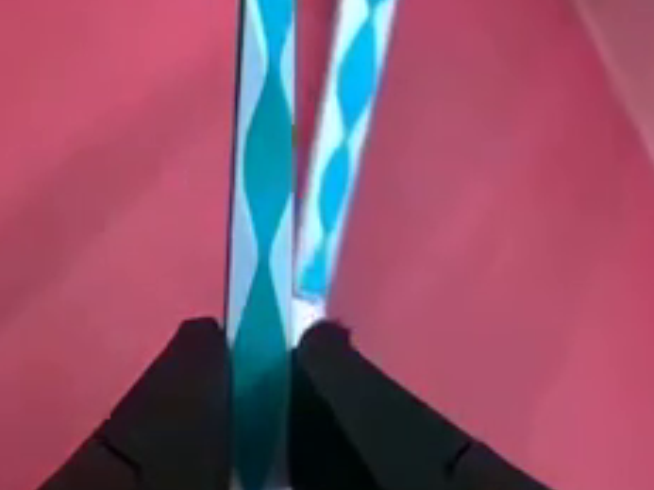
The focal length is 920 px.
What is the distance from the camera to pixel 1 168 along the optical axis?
16.4 cm

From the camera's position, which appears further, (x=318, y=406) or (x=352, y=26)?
(x=352, y=26)

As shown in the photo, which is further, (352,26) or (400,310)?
(352,26)

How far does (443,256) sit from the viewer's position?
0.191 metres

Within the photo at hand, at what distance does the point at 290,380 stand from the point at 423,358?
8.4 centimetres

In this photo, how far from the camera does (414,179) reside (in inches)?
7.76

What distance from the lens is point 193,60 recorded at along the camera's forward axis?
7.52 inches

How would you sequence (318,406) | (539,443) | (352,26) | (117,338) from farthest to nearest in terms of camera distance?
(352,26) → (539,443) → (117,338) → (318,406)

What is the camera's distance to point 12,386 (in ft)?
0.484

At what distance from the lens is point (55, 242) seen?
16.2 cm

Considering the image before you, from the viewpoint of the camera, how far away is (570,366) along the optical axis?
189 mm

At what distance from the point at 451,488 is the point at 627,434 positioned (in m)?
0.127

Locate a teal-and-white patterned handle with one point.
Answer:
[256,205]

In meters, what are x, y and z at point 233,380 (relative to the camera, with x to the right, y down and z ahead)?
(-0.010, 0.014, 0.094)

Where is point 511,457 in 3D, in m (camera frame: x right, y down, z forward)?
(0.032, 0.038, 0.175)

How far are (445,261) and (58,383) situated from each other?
0.081 m

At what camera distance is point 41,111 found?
0.566 feet
